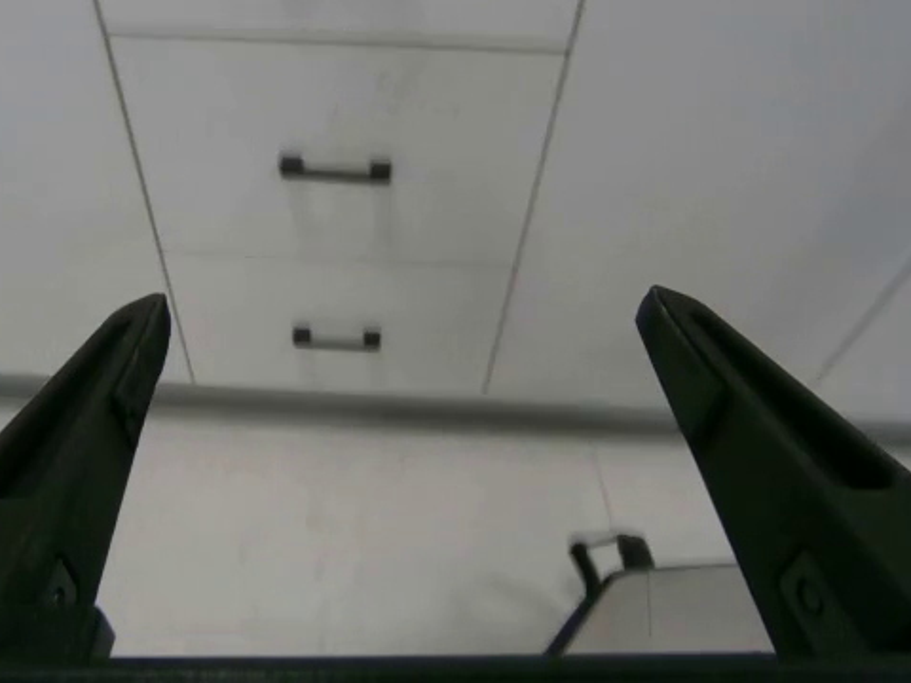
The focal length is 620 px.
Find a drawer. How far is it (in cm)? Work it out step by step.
Position in the image: (439, 112)
Opposite edges: (139, 146), (538, 159)
Size in the image = √((538 − 139)² + (159 − 146)²) = 399 px
Physical size ≈ 36.6 cm
Depth = focal length × physical size ÷ size in the image = 620 × 36.6 ÷ 399 = 56.9 cm
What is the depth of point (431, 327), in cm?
70.5
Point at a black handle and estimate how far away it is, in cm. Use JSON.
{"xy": [297, 171], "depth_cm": 56.7}
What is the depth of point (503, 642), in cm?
69.5
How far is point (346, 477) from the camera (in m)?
0.826
